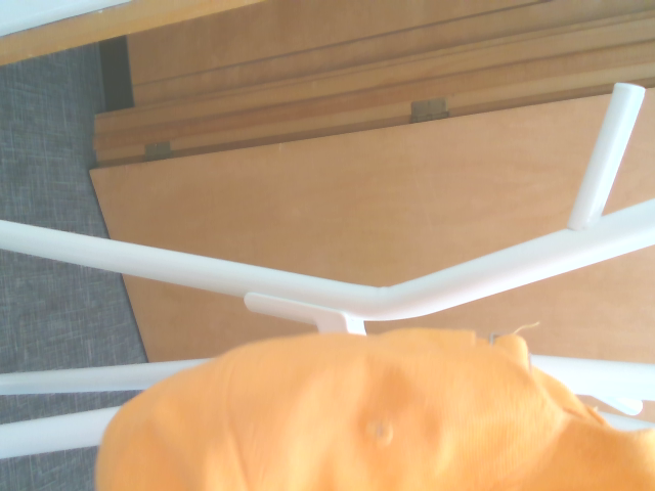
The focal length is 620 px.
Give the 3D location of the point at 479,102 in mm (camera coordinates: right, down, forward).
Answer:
(370, -337, 1532)

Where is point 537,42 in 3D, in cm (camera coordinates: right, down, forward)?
(49.4, -46.7, 148.1)

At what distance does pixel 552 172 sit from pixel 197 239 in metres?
1.043

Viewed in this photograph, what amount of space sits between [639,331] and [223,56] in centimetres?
134.3

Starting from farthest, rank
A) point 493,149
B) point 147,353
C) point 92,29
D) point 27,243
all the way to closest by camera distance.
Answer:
point 147,353 > point 493,149 > point 92,29 > point 27,243

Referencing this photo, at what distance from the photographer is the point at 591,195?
0.272 m

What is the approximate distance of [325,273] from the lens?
5.857 ft

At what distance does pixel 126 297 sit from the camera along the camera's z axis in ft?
6.682

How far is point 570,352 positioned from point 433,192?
52.6 centimetres

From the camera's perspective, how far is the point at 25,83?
173.6 centimetres

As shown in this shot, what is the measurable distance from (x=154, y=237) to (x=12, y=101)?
1.798 ft

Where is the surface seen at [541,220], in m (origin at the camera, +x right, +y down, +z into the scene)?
(0.518, -0.047, 1.517)

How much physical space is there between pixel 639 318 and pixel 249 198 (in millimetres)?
1066

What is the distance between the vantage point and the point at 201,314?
1.963 metres

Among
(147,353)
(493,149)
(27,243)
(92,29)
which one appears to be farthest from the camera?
(147,353)

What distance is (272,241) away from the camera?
1824mm

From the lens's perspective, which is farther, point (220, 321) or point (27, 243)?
point (220, 321)

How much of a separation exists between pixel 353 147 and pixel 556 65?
528 mm

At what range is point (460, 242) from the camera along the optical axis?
63.38 inches

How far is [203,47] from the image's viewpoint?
1.867 meters

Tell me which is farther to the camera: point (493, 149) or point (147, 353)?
point (147, 353)

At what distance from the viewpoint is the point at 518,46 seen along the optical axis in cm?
150.0

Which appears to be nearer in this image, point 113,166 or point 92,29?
point 92,29
